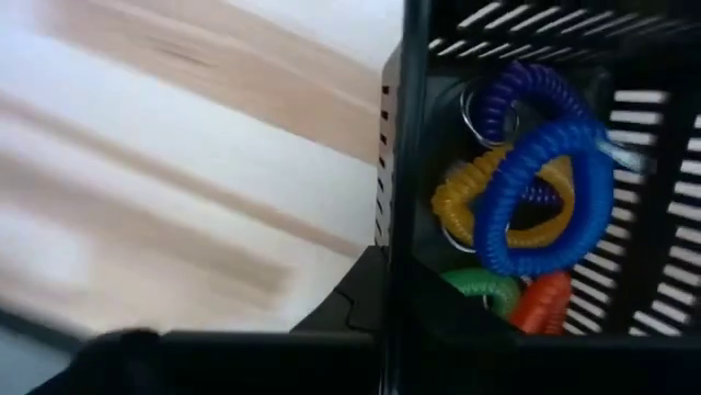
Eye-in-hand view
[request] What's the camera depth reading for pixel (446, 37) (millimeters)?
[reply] 119
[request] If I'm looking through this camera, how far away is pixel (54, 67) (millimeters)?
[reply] 153
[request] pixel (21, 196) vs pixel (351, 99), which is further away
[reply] pixel (21, 196)
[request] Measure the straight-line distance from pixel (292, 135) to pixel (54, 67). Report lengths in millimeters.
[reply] 108
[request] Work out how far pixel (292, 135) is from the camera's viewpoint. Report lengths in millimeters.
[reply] 152
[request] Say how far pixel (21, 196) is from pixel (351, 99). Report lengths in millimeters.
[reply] 165
